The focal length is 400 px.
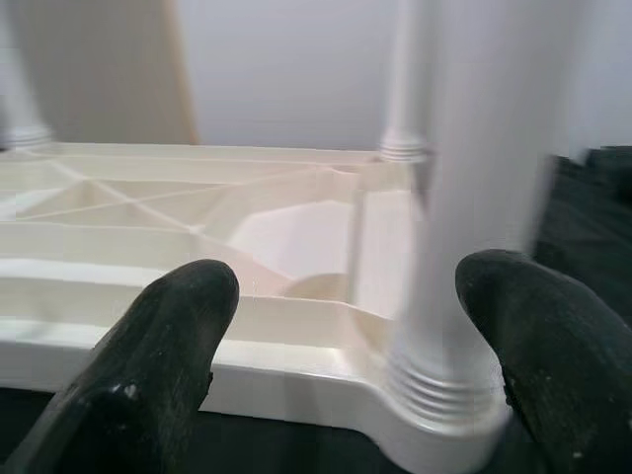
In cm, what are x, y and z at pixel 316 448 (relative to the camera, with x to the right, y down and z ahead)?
(0.0, 9.4, 17.1)

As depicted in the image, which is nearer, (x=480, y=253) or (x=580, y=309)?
(x=580, y=309)

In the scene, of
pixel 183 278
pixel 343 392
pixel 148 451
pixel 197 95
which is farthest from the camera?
pixel 197 95

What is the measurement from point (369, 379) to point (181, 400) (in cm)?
11.5

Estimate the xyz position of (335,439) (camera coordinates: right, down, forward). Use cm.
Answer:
(0.8, 9.2, 17.4)

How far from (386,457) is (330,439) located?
0.025 meters

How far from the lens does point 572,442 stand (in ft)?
0.202

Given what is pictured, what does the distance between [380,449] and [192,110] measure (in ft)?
1.778

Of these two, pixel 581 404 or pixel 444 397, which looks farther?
pixel 444 397

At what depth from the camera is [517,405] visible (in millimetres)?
75

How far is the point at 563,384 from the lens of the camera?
63 millimetres

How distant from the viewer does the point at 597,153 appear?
452 mm

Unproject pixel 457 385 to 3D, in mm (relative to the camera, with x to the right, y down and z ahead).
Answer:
(51, 56, 143)

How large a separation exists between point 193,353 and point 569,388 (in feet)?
0.207

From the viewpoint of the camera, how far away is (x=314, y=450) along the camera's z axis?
17.0cm

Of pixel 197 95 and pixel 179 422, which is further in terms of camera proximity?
pixel 197 95

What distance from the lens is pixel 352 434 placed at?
176mm

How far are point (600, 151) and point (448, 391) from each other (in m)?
0.437

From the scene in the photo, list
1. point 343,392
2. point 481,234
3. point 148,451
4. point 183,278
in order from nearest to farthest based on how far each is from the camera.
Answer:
point 148,451 < point 183,278 < point 481,234 < point 343,392

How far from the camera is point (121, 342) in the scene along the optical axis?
6.4cm

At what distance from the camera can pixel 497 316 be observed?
0.267 feet

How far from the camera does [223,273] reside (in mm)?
94

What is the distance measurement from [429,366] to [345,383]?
0.133 feet
